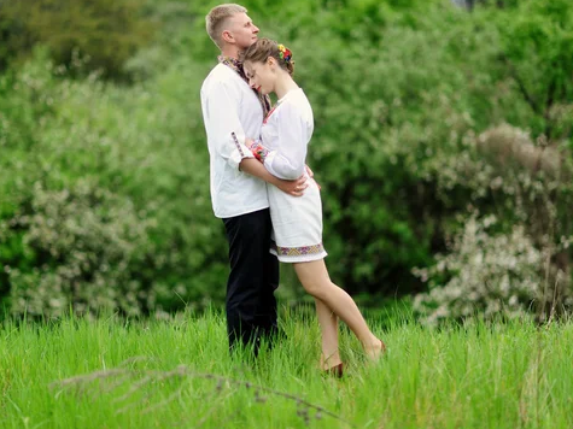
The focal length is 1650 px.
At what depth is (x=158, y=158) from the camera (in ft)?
101

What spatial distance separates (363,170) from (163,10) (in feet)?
132

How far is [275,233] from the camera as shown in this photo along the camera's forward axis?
8.66 m

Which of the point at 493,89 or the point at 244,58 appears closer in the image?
the point at 244,58

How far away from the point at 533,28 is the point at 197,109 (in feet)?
22.6

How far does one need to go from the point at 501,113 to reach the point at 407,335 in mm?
20737

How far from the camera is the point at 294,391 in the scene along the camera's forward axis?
292 inches

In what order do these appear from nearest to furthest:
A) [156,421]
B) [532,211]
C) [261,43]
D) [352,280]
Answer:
[156,421], [261,43], [532,211], [352,280]

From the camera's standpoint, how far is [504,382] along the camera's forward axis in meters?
7.08

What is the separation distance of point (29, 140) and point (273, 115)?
2550cm

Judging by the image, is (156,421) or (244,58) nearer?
(156,421)

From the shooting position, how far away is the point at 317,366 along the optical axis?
8484 mm

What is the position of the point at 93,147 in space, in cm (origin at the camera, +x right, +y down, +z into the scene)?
(-360, -125, 3077)

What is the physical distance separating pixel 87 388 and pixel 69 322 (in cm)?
257

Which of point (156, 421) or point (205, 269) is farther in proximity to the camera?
point (205, 269)

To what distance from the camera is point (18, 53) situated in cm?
4452

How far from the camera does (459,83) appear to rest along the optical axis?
1181 inches

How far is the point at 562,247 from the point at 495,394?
20.0 m

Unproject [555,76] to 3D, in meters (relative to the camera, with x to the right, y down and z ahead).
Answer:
(4.50, -2.31, 27.70)

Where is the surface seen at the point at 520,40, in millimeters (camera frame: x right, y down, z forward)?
(4019, -2993, 28420)

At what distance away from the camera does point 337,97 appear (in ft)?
98.3

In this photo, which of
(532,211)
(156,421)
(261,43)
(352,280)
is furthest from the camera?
(352,280)

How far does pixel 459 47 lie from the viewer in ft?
104
